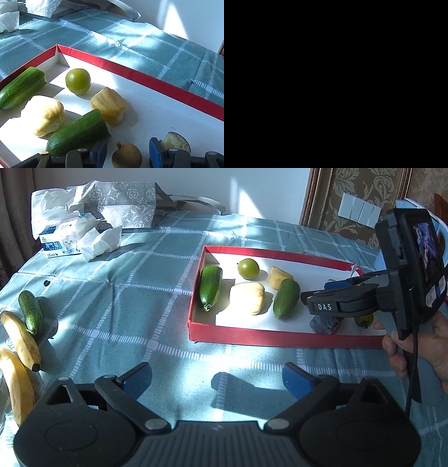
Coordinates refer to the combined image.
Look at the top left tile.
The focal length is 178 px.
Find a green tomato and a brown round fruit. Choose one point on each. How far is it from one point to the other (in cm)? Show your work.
Green tomato: pixel (77, 81), depth ≈ 21.9 cm
Brown round fruit: pixel (127, 158), depth ≈ 14.0 cm
Gap across the image ≈ 9.5 cm
Depth gap = 21.9 − 14.0 = 7.9 cm
Straight-line distance = √(gap across the image² + depth gap²) = √(9.5² + 7.9²) = 12.4 cm
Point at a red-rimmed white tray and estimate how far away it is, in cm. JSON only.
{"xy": [153, 81], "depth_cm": 23.9}
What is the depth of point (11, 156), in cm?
15.5
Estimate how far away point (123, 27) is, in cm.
42.4
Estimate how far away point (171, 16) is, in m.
0.57
